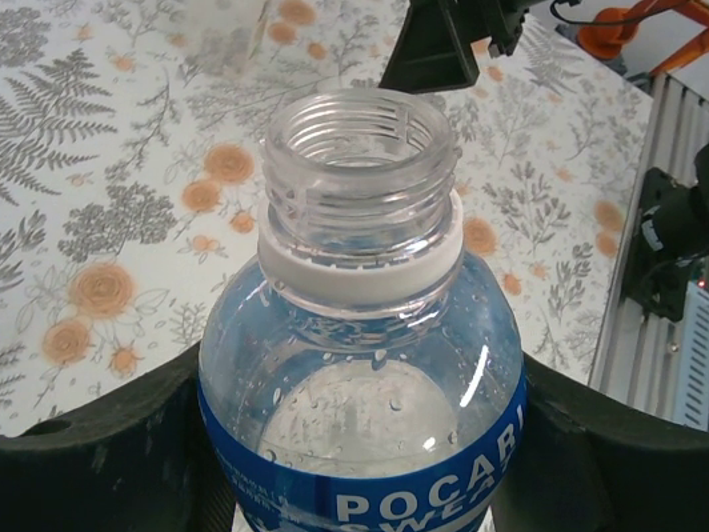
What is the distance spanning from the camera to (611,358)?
49.1 cm

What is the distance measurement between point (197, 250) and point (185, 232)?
0.017 m

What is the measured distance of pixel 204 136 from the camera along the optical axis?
17.60 inches

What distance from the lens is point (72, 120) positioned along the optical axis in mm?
414

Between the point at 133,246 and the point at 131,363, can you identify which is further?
the point at 133,246

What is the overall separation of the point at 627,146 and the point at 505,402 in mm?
657

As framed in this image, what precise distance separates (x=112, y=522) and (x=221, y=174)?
396 mm

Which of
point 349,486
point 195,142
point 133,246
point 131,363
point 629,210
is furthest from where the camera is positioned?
point 629,210

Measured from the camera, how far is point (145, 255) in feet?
1.269

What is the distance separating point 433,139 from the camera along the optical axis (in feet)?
0.255

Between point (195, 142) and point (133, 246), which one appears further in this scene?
point (195, 142)

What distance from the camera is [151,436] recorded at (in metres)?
0.077

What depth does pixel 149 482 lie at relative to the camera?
0.248 feet

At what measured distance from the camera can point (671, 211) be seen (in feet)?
1.784

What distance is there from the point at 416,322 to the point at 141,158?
1.284ft

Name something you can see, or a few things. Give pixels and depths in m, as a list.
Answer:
- uncapped Pocari Sweat bottle [361, 324]: 0.083 m

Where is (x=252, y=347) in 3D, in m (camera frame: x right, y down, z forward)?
(-0.018, 0.014, 0.091)

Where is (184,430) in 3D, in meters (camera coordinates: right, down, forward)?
(-0.030, 0.029, 0.091)
